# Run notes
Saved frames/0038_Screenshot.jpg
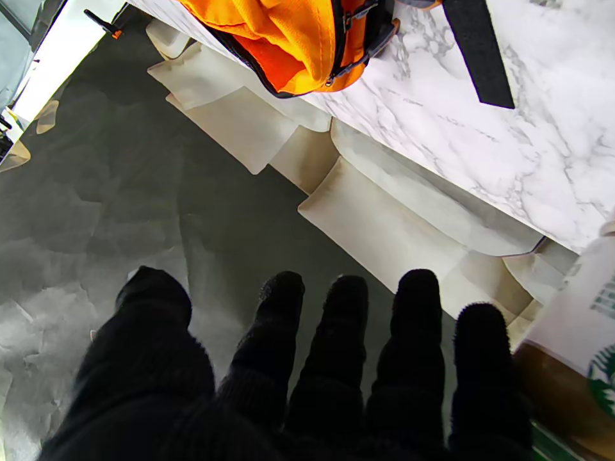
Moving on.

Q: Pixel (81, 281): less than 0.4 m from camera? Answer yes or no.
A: no
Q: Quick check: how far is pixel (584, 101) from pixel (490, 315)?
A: It comes to 0.153 m.
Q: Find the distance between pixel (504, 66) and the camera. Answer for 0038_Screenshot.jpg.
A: I'd estimate 0.205 m.
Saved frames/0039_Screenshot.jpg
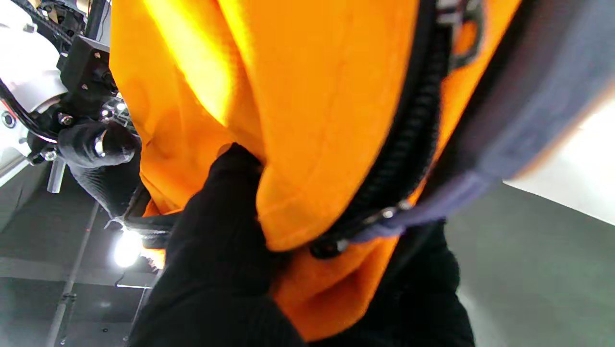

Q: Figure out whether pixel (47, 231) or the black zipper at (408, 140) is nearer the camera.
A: Should be the black zipper at (408, 140).
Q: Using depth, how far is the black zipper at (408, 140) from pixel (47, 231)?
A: approx 3.896 m
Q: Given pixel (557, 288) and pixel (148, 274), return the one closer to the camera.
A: That would be pixel (557, 288).
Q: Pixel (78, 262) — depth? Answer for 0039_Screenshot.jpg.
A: Pixel (78, 262) sits about 2.721 m away.
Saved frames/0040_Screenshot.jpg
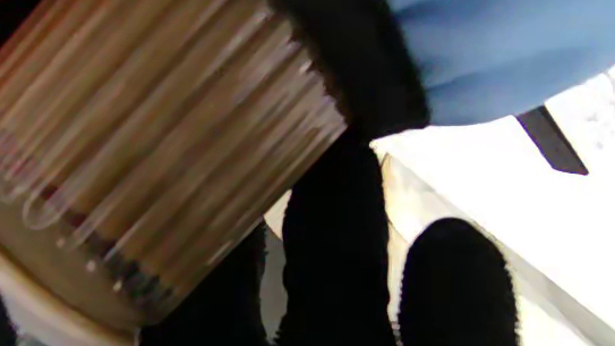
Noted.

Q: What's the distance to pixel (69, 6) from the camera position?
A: It's about 0.092 m away.
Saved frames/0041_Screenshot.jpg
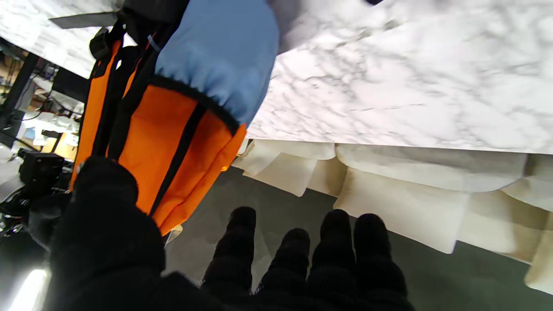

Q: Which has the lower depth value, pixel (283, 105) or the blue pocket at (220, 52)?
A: Closer: the blue pocket at (220, 52)
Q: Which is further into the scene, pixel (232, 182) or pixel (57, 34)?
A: pixel (232, 182)
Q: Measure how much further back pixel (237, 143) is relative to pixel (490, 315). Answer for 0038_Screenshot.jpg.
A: The gap is 0.686 m.
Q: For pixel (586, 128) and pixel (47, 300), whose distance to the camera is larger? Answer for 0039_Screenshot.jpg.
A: Pixel (47, 300) is further away.
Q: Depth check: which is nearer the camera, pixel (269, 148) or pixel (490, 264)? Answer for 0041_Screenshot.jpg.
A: That would be pixel (490, 264).
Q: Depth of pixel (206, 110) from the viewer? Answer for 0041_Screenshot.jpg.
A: Roughly 0.212 m from the viewpoint.
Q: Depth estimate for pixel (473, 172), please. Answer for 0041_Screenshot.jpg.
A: Depth: 0.520 m.
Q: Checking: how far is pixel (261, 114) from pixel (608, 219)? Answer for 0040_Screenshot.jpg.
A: Somewhere around 0.263 m.
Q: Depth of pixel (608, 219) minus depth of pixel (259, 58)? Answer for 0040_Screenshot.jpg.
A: Around 0.221 m deeper.
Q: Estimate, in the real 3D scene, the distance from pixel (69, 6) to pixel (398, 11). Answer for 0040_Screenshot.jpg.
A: I get 0.051 m.
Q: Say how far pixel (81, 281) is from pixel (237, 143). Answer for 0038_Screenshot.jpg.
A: Roughly 0.475 m.
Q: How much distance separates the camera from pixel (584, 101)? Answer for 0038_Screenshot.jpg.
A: Maybe 0.188 m.
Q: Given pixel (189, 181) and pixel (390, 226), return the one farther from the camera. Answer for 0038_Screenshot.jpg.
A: pixel (189, 181)
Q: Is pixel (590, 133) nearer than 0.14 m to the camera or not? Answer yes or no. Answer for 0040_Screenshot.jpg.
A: no
